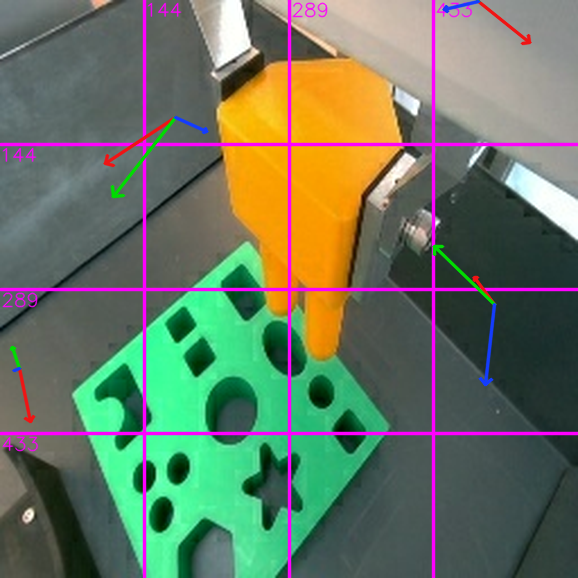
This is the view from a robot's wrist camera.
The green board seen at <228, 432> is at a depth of 38.3 centimetres.
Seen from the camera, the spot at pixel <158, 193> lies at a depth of 53.2 centimetres.
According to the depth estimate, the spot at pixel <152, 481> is 35.1 centimetres from the camera.
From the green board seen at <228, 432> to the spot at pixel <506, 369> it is 30.7 centimetres.
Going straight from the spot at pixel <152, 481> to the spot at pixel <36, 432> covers 15.4 centimetres.
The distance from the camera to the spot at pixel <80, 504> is 36.2 centimetres.
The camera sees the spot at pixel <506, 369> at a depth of 38.1 centimetres.
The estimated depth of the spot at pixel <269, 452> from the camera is 34.9 centimetres.
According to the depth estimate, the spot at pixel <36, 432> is 39.4 centimetres from the camera.
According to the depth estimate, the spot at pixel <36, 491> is 31.7 centimetres from the camera.
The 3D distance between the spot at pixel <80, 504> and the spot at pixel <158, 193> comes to 32.6 centimetres.
